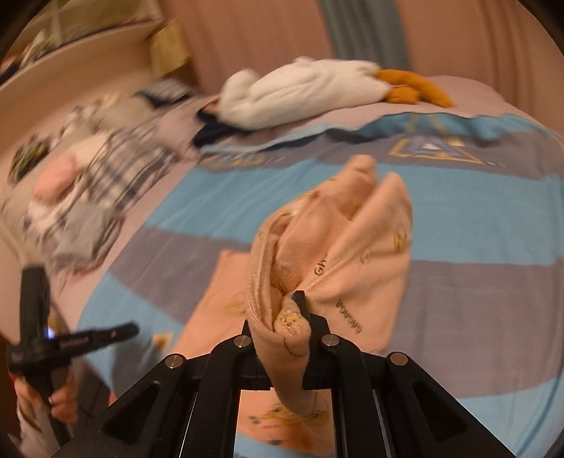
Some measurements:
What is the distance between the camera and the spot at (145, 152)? 82.3 centimeters
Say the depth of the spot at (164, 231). 47.9 centimeters
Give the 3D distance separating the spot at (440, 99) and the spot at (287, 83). 51.4 centimeters
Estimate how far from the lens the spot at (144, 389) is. 4.7 centimeters
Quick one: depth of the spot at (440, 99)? 51.7 centimeters
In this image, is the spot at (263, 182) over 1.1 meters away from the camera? no
